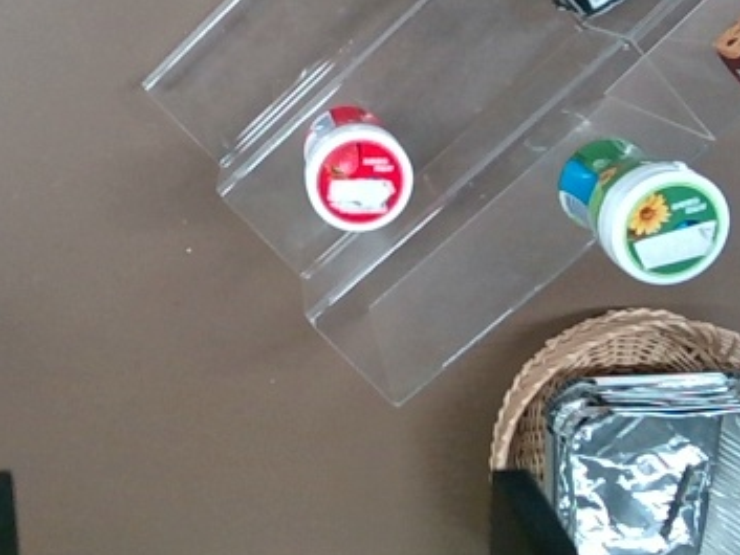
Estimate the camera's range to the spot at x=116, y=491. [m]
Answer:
Measured from the camera, the spot at x=116, y=491 is 0.667 meters away.
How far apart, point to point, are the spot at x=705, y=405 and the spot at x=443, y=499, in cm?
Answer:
The real-world distance between the spot at x=705, y=405 and the spot at x=443, y=499 is approximately 21.8 centimeters.
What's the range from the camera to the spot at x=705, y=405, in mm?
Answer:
The range from the camera to the spot at x=705, y=405 is 598 millimeters.
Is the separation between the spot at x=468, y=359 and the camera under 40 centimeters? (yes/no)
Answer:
no
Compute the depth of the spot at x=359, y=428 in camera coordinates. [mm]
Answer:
From the lens, the spot at x=359, y=428 is about 670 millimeters away.
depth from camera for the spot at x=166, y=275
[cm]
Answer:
The camera sees the spot at x=166, y=275 at a depth of 60.4 centimeters.
